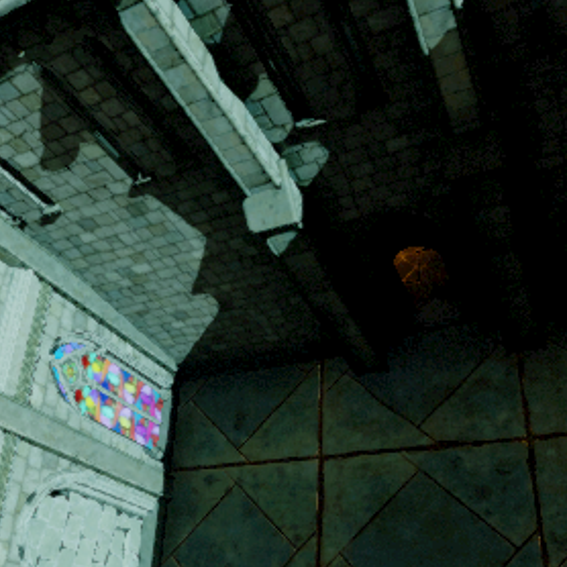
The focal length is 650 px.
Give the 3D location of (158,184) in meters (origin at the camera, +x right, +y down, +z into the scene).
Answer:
(-2.18, -1.62, 11.43)

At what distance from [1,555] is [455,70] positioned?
1046 centimetres

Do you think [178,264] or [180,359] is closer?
[178,264]

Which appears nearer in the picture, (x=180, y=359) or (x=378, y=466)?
(x=378, y=466)

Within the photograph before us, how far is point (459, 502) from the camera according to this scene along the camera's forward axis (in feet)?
40.3

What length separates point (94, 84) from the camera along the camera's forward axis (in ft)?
31.8

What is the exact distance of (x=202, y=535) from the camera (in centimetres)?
1417

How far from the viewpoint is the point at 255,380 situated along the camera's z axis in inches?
621

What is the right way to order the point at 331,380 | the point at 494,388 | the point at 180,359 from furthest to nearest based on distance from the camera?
the point at 180,359
the point at 331,380
the point at 494,388

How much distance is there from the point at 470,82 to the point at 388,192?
2653 millimetres

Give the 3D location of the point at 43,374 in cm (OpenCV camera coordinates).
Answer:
(-476, 186, 1255)

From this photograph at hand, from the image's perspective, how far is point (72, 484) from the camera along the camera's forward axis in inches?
509

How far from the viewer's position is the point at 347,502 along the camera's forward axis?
13.2 metres

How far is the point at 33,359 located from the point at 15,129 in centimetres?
428

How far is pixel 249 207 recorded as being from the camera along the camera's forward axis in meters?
10.9

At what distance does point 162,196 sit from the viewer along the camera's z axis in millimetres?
11676

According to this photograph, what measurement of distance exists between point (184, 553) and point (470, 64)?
11370 mm

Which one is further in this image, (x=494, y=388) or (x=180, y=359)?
(x=180, y=359)

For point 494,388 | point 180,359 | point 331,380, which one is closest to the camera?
point 494,388

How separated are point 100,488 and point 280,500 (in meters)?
3.90

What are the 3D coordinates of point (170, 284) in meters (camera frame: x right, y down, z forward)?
(-2.42, 0.11, 13.78)

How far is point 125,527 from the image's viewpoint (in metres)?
14.3

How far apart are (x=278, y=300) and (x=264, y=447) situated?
138 inches
